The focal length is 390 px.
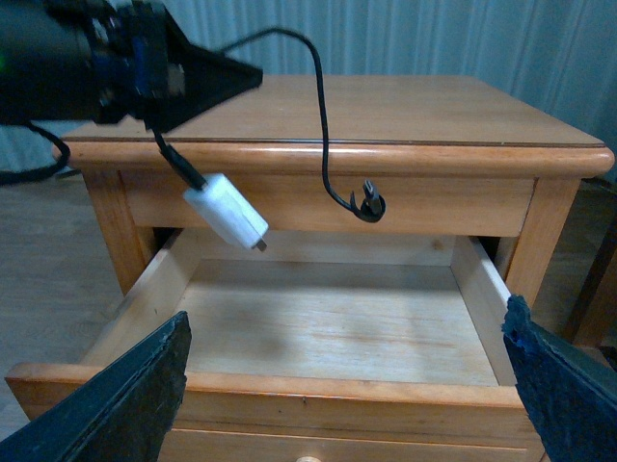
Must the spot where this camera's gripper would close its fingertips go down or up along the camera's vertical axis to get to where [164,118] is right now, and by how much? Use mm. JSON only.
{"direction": "up", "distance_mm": 91}

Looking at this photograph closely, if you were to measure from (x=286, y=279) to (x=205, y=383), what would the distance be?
26.3cm

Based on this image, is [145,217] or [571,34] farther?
[571,34]

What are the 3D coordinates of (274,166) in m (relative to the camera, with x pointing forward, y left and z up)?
(0.333, 0.030, 0.060)

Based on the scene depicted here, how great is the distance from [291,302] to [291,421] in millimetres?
220

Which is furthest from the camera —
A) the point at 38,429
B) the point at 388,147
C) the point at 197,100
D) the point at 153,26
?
the point at 388,147

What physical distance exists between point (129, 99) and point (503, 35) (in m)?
1.330

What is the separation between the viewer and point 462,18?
3.843 ft

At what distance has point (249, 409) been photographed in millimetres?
234

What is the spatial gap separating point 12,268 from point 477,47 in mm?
1554

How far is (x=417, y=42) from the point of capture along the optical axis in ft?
3.982

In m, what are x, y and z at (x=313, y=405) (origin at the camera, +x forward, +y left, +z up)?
(0.227, -0.003, -0.101)

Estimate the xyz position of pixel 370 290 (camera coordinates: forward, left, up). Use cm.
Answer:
(47.1, -7.6, -6.7)

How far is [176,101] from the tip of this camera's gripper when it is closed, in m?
0.176

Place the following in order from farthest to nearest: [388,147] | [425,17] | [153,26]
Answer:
1. [425,17]
2. [388,147]
3. [153,26]

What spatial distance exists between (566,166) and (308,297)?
0.952 feet

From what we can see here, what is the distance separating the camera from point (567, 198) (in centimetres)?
34.1

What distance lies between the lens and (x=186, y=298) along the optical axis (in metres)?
0.458

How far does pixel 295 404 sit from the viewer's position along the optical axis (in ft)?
0.749

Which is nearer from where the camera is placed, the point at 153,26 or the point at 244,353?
the point at 153,26

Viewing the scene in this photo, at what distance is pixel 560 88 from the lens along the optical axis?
4.133ft

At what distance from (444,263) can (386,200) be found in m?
0.201

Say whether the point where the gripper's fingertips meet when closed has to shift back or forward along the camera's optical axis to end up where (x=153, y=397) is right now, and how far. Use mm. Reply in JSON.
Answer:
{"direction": "back", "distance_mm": 20}

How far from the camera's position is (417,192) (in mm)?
345

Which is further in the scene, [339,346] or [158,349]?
[339,346]

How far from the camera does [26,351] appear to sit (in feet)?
2.624

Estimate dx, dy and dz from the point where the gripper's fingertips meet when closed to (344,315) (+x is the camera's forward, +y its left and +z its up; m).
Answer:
(0.333, -0.032, -0.067)
